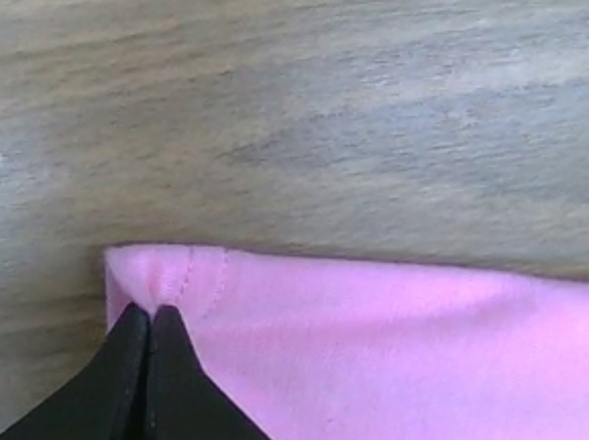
[INFO] the spot at (x=581, y=119) distance from lens (metres): 0.173
[INFO] camera range to the spot at (x=323, y=66) (metres): 0.159
[INFO] the spot at (x=47, y=149) distance from lens (metres): 0.148
[INFO] d(the spot at (x=498, y=90), the spot at (x=323, y=66)) (metres): 0.037
[INFO] Euclidean distance the spot at (x=284, y=263) to the spot at (x=13, y=312) (metres): 0.054
[INFO] direct distance the spot at (x=47, y=149)–the spot at (x=581, y=119) (metres): 0.108
[INFO] the spot at (x=106, y=235) observed depth (metres): 0.152
